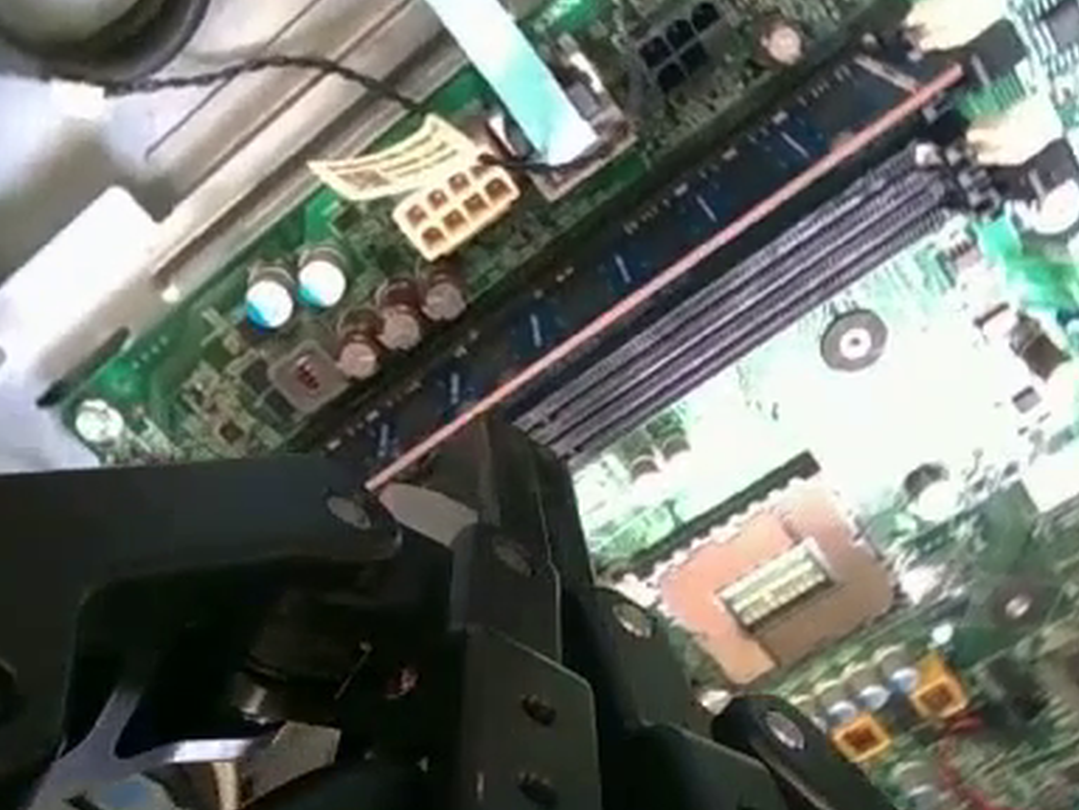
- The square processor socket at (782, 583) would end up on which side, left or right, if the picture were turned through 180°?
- Left
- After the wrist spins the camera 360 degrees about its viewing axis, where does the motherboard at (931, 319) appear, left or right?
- Right
